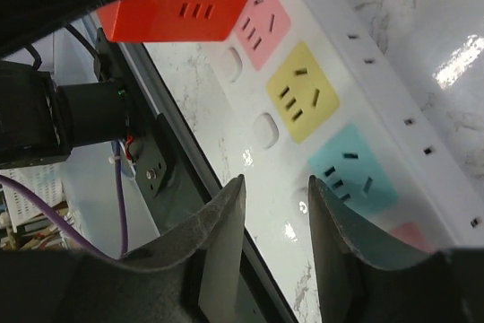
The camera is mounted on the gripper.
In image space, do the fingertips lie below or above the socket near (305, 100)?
Below

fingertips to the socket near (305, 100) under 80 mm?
Yes

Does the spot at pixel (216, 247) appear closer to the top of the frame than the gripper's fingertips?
No

